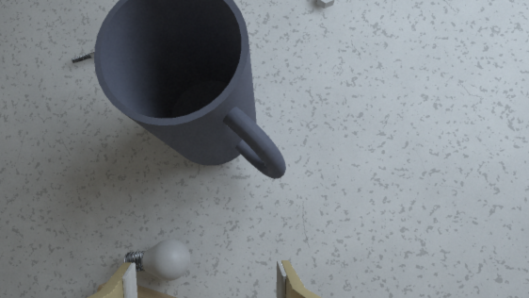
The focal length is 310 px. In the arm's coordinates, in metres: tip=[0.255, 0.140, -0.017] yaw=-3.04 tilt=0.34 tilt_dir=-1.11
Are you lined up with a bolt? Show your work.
Bolt: pixel (83, 57)
Going straight down, the gripper lands at: (225, 259)
Error right in the picture ≈ -0.116 m
Error up in the picture ≈ 0.163 m
Picture right, in the arm's axes = (cos(yaw), sin(yaw)) = (cos(-3.04), sin(-3.04)) = (-0.995, -0.101)
Picture up, in the arm's axes = (-sin(yaw), cos(yaw)) = (0.101, -0.995)
Move = error right × picture right + error up × picture up = -0.116 × (-0.995, -0.101) + 0.163 × (0.101, -0.995) = (0.132, -0.150) m
Goal = tip + move = (0.255, 0.140) + (0.132, -0.150) = (0.387, -0.010) m
Length of the move = √(0.132² + (-0.150)²) = 0.200 m
Lined up (within 0.02 m)? 0.200 ≥ 0.02, so no
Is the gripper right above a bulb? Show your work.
Bulb: pixel (162, 259)
Going straight down, the gripper lands at: (225, 259)
Error right in the picture ≈ -0.038 m
Error up in the picture ≈ 0.003 m
Picture right, in the arm's axes = (cos(yaw), sin(yaw)) = (cos(-3.04), sin(-3.04)) = (-0.995, -0.101)
Picture up, in the arm's axes = (-sin(yaw), cos(yaw)) = (0.101, -0.995)
Move = error right × picture right + error up × picture up = -0.038 × (-0.995, -0.101) + 0.003 × (0.101, -0.995) = (0.038, 0.001) m
Goal = tip + move = (0.255, 0.140) + (0.038, 0.001) = (0.293, 0.141) m
Length of the move = √(0.038² + 0.001²) = 0.038 m
Lined up (within 0.02 m)? 0.038 ≥ 0.02, so no
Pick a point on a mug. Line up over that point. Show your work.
Mug: pixel (184, 71)
Going straight down, the gripper lands at: (225, 259)
Error right in the picture ≈ -0.024 m
Error up in the picture ≈ 0.132 m
Picture right, in the arm's axes = (cos(yaw), sin(yaw)) = (cos(-3.04), sin(-3.04)) = (-0.995, -0.101)
Picture up, in the arm's axes = (-sin(yaw), cos(yaw)) = (0.101, -0.995)
Move = error right × picture right + error up × picture up = -0.024 × (-0.995, -0.101) + 0.132 × (0.101, -0.995) = (0.037, -0.129) m
Goal = tip + move = (0.255, 0.140) + (0.037, -0.129) = (0.292, 0.011) m
Length of the move = √(0.037² + (-0.129)²) = 0.134 m
Lined up before the move (within 0.02 m)? 0.134 ≥ 0.02, so no
